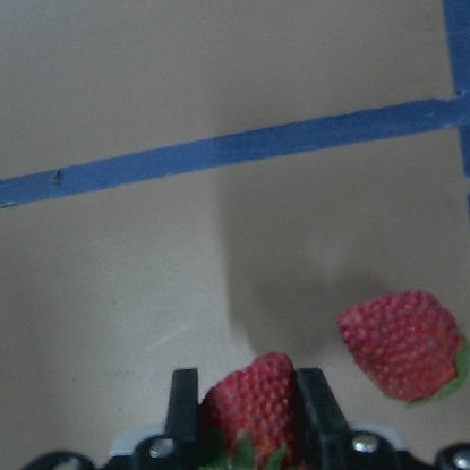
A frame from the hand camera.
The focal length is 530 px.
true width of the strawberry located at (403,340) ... 3 centimetres.
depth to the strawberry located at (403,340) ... 14 centimetres.
